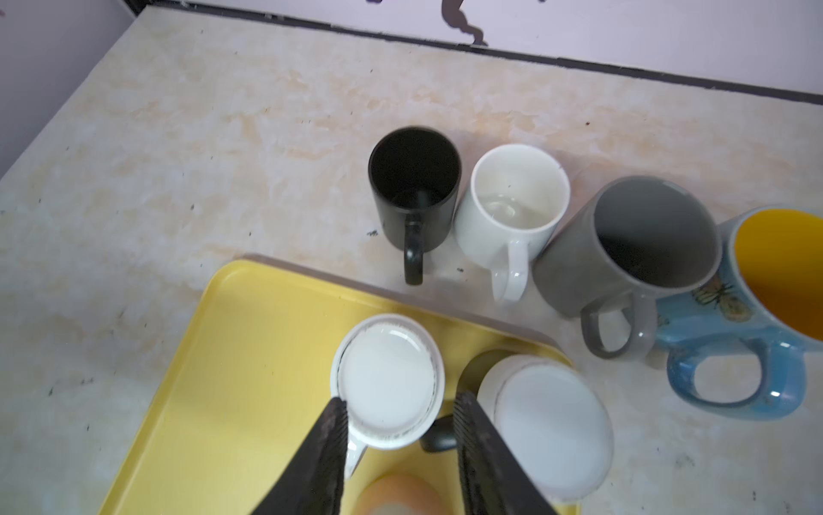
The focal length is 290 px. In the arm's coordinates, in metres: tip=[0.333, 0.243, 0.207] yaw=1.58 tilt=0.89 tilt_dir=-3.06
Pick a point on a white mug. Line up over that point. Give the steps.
White mug: at (387, 379)
Where the gripper would land: (411, 395)
Gap right in the picture ≈ -0.017 m
Gap up in the picture ≈ 0.010 m
Picture right, in the arm's axes = (cos(yaw), sin(yaw)) = (cos(1.58), sin(1.58)) = (-0.009, 1.000)
Picture up, in the arm's axes = (-sin(yaw), cos(yaw)) = (-1.000, -0.009)
Move = gap right × picture right + gap up × picture up = -0.017 × (-0.009, 1.000) + 0.010 × (-1.000, -0.009) = (-0.010, -0.017) m
Target = tip + move = (0.333, 0.243) + (-0.010, -0.017) = (0.323, 0.226) m
Distance to move = √((-0.010)² + (-0.017)²) = 0.01972 m
Lined up before moving (within 0.02 m)? 0.01972 < 0.02, so yes
